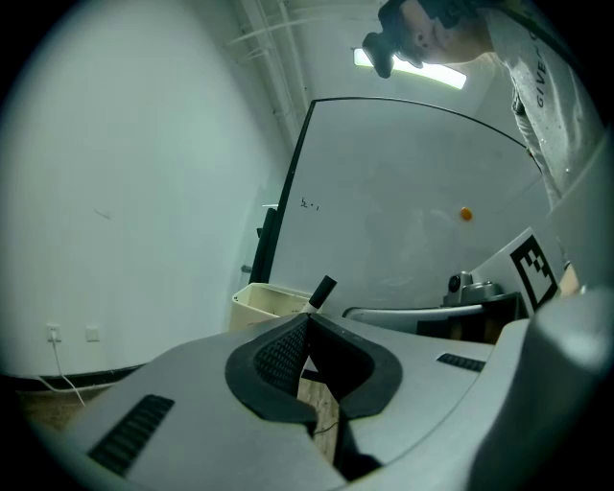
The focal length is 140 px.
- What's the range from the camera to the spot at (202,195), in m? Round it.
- The camera is 1.13m from the spot at (202,195).
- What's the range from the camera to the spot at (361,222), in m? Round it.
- The camera is 0.29m from the spot at (361,222).
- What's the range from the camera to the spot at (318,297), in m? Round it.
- The camera is 0.16m from the spot at (318,297).
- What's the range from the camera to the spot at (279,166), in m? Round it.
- The camera is 2.44m from the spot at (279,166).
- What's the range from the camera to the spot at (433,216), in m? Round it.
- The camera is 0.26m from the spot at (433,216).
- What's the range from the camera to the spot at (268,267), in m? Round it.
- The camera is 0.30m from the spot at (268,267).
